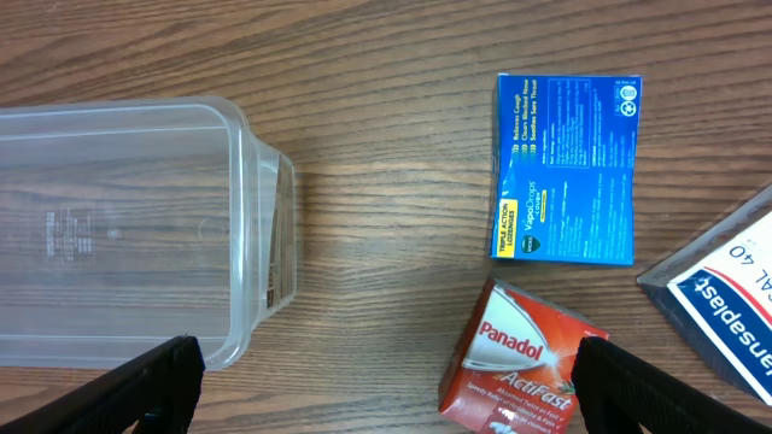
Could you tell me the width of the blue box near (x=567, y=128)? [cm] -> about 7.7 cm
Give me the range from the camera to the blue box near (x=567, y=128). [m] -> about 0.230 m
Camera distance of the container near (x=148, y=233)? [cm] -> about 30.2 cm
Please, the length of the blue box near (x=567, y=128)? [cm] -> about 11.0 cm
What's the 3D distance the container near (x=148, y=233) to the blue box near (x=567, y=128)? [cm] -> about 30.6 cm
